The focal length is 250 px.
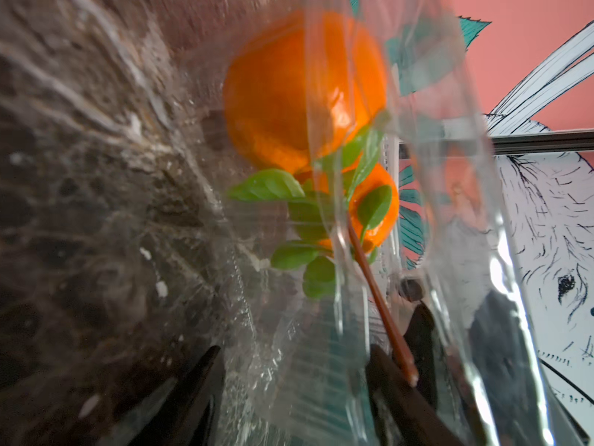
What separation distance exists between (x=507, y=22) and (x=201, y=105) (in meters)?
0.56

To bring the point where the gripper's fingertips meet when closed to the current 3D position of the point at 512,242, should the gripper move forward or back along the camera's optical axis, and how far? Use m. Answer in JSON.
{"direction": "forward", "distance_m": 0.484}

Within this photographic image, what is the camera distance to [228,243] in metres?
0.12

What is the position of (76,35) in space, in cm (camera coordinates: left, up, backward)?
(4.8, 3.8, -5.2)

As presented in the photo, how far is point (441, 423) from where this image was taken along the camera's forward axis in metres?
0.06

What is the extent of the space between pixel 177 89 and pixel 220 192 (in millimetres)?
40

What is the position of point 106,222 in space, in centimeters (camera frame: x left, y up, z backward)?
(4.6, 0.0, -5.9)

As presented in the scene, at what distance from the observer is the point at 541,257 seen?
1.844 feet

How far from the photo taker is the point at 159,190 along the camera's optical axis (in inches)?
2.96

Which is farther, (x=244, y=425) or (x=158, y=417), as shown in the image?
(x=244, y=425)

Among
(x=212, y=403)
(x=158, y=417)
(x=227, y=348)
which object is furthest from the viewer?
(x=227, y=348)

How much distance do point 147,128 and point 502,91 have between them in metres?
0.69

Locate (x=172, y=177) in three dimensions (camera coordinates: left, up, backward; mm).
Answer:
(41, 14, -80)

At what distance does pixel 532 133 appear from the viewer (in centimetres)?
61.9

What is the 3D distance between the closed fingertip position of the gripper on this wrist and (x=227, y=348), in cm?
3.7

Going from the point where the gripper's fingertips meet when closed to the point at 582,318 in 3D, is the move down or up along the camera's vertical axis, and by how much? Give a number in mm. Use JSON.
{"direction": "down", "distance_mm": 129}

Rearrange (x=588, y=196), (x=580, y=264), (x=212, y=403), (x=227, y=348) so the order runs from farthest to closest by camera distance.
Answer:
(x=588, y=196)
(x=580, y=264)
(x=227, y=348)
(x=212, y=403)

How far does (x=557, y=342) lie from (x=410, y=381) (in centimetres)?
66.7

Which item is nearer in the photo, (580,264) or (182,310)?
(182,310)

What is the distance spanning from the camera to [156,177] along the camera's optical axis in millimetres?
74

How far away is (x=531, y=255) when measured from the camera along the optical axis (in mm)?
567

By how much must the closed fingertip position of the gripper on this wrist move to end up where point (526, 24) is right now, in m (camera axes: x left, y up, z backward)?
(-0.377, 0.352, -0.311)

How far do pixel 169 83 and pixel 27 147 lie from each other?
4.5 cm

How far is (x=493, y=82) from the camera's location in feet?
1.66

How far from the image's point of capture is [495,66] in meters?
0.48

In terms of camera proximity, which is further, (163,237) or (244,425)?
(244,425)

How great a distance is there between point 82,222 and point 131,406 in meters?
0.05
